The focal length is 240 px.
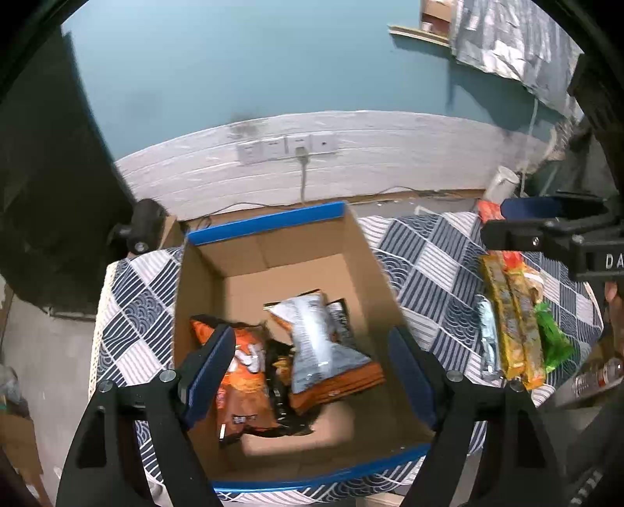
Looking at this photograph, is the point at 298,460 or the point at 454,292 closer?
the point at 298,460

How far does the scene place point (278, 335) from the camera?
0.317 meters

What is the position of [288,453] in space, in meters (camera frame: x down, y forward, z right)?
(0.227, 0.219, -0.026)

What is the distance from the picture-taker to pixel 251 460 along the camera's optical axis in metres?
0.211

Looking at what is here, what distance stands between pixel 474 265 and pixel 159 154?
0.976 metres

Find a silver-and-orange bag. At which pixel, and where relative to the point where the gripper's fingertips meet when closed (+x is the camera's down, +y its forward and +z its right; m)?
[324,347], offset (0.042, 0.076, 0.013)

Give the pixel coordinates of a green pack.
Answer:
[552, 339]

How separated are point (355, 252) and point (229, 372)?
21.4 cm

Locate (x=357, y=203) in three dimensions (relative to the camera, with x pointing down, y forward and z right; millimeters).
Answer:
(-251, 983, 200)

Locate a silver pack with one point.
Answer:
(488,339)

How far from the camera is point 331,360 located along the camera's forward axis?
0.199 m

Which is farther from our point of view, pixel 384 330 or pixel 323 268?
pixel 323 268

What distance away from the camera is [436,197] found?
99.4 centimetres

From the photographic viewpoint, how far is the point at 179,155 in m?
0.692

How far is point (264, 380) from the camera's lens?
0.213 m

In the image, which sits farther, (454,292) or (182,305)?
(454,292)

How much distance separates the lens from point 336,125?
2.306ft

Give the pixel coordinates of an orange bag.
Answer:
[242, 386]

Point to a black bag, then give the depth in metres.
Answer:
(279, 382), 0.203 metres

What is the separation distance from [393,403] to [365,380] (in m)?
0.098

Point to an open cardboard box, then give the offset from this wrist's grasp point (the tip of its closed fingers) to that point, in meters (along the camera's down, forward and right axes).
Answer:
(374, 269), offset (-0.027, 0.127, 0.071)

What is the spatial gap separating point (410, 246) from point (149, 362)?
0.470 meters

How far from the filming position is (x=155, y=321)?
33.6cm
